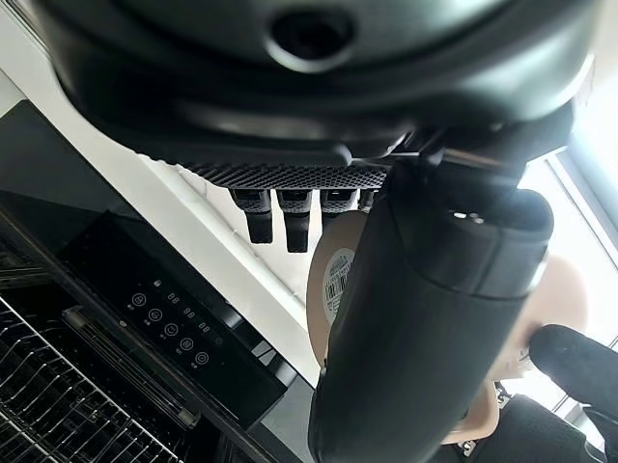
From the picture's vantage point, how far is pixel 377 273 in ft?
0.227

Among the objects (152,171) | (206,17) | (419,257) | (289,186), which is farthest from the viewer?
(152,171)

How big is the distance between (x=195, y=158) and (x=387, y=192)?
0.044 metres

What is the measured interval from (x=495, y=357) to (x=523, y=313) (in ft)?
0.377

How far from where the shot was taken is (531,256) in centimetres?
5.7

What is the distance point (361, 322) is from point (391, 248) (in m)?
0.023

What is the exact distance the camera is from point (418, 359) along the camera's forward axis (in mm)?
69

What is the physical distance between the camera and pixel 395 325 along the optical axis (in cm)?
6.9

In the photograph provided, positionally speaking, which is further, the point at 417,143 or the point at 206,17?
the point at 417,143

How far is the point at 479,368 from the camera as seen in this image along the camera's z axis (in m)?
0.069

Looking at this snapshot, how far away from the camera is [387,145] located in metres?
0.061

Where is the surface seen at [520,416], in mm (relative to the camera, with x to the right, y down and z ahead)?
(121, 106, 178)

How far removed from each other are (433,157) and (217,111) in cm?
4.3

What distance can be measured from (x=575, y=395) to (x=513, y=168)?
0.515 ft

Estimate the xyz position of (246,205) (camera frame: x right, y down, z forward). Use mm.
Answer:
(-39, -19, 146)

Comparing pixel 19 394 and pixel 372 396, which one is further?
pixel 19 394

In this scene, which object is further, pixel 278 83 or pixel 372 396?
pixel 372 396

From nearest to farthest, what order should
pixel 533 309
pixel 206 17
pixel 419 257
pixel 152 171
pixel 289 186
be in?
pixel 206 17
pixel 419 257
pixel 289 186
pixel 533 309
pixel 152 171

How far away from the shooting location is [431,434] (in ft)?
0.249

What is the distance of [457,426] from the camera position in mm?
100

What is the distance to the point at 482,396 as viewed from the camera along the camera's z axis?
10.1 cm

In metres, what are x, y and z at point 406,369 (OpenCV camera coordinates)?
(0.020, 0.031, 0.071)

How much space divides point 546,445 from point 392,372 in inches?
6.29
